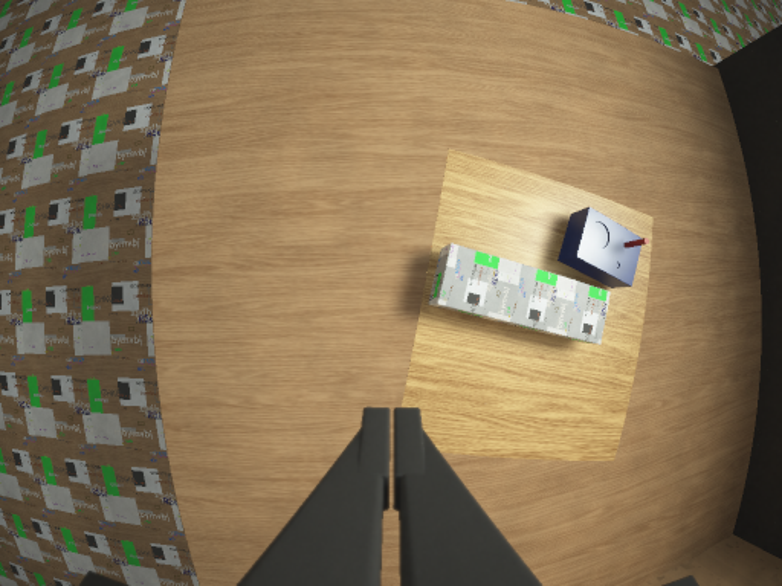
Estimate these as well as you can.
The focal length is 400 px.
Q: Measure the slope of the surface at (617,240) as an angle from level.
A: approximately 3 degrees
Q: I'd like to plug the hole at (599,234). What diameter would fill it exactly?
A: approximately 1.3 inches
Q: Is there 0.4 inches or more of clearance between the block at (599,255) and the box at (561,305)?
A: yes
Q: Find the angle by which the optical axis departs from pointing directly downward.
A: approximately 7 degrees
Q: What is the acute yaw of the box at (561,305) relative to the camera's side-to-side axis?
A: approximately 14 degrees
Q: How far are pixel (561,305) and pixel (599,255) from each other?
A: approximately 3.2 inches
